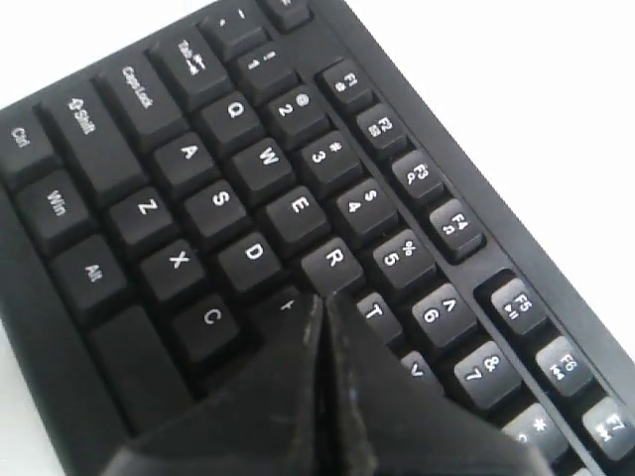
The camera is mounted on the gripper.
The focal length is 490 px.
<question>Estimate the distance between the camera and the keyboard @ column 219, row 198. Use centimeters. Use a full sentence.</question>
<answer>Seen from the camera, the keyboard @ column 219, row 198 lies at a depth of 14.5 cm.</answer>
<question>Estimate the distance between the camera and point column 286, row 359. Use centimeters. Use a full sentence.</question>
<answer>Seen from the camera, point column 286, row 359 lies at a depth of 8.3 cm.</answer>
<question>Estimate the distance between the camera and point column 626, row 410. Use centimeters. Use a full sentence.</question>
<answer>Seen from the camera, point column 626, row 410 lies at a depth of 13.3 cm.</answer>
